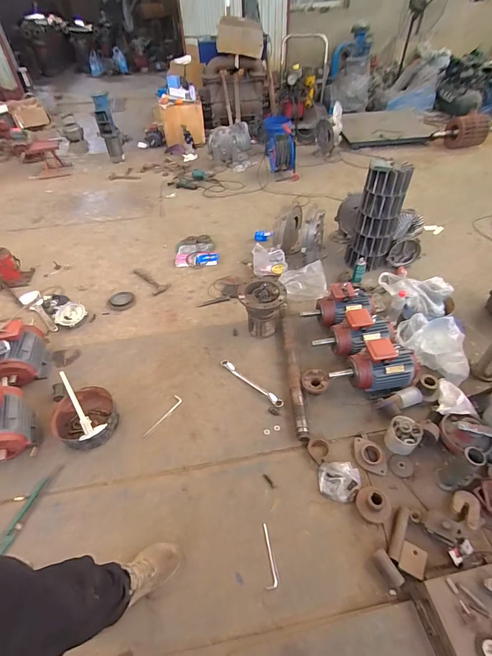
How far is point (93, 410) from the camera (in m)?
1.386
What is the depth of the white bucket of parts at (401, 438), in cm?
136.5
